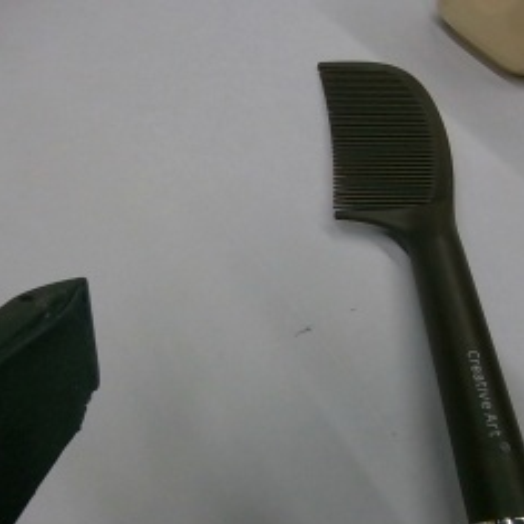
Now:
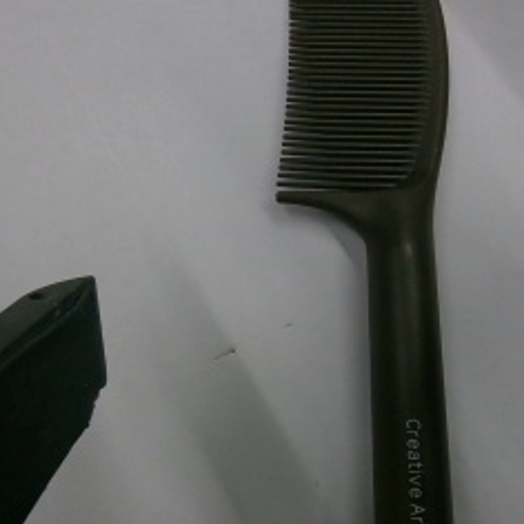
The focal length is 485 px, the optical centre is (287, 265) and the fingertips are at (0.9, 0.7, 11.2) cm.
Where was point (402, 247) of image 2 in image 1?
[436, 240]
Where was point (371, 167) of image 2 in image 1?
[403, 194]
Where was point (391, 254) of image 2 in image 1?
[428, 246]
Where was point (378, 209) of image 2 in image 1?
[412, 220]
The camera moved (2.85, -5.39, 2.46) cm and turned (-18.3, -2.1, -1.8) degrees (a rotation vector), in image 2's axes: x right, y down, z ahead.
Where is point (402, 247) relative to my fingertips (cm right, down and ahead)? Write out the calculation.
Same point in image 1: (436, 240)
Lens distortion: small
With the camera's turn undone = (436, 240) rotated by (18.3, 2.1, 1.8) degrees = (470, 81)
Shift in y = 81 - 247 = -166 px
Pixels from centre = 81 - 265 = -184 px
Depth = (focal length × move down - pixels from centre × move ahead) / shift = (485 × (-5.39) - (-184) × 2.46) / (-166) = (-2614.15 - (-452.64)) / (-166) = -2161.51 / (-166) = 13.0 cm
Right of the camera = (x - centre x) × depth / focal length = (402 - 287) × 13.0 / 485 = 3.1 cm
Down from the camera = (y - centre y) × depth / focal length = (247 - 265) × 13.0 / 485 = -0.5 cm
From the fingertips = (right, down, depth) - fingertips = (3.1, -0.5, 13.0) - (0.9, 0.7, 11.2) = (2.2, -1.2, 1.8) cm
Would closing now pinch that exact spot? no
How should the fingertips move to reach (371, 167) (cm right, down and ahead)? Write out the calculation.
Same point in image 1: (403, 194)
Lens distortion: small
With the camera's turn undone = (403, 194) rotated by (18.3, 2.1, 1.8) degrees = (441, 25)
Shift in y = 25 - 167 = -142 px
Pixels from centre = 25 - 265 = -240 px
Depth = (focal length × move down - pixels from centre × move ahead) / shift = (485 × (-5.39) - (-240) × 2.46) / (-142) = (-2614.15 - (-590.4)) / (-142) = -2023.75 / (-142) = 14.3 cm
Right of the camera = (x - centre x) × depth / focal length = (371 - 287) × 14.3 / 485 = 2.5 cm
Down from the camera = (y - centre y) × depth / focal length = (167 - 265) × 14.3 / 485 = -2.9 cm
From the fingertips = (right, down, depth) - fingertips = (2.5, -2.9, 14.3) - (0.9, 0.7, 11.2) = (1.6, -3.6, 3.1) cm
Would closing now pinch that exact spot? no
